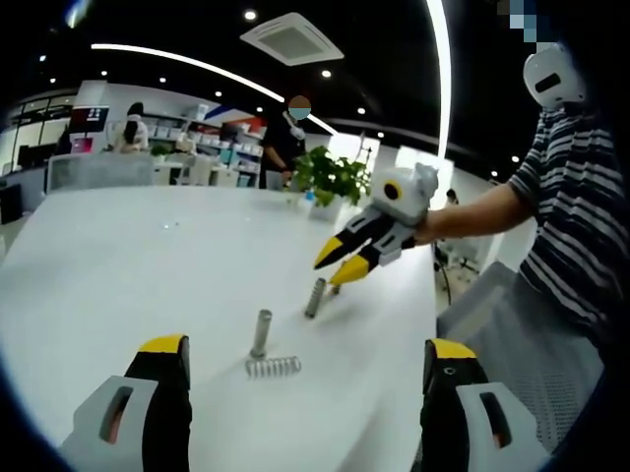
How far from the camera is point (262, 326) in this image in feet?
0.559

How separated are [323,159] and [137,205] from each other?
0.757 metres

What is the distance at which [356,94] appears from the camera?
10.911 feet

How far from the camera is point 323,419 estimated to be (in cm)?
13.5

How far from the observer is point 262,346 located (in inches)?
7.17

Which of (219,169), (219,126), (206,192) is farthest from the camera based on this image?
(219,126)

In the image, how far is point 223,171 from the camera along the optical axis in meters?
2.846

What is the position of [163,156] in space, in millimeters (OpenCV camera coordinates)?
(-2311, -1378, 2463)

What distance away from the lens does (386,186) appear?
24.8 centimetres

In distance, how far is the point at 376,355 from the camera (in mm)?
228

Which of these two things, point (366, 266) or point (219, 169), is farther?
point (219, 169)

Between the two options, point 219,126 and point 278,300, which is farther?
point 219,126

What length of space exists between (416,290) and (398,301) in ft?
0.355

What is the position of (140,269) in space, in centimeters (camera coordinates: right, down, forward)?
(-26.5, 3.9, 24.2)

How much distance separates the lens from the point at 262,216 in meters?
0.719

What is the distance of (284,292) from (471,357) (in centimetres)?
27.8

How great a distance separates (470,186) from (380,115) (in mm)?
2620
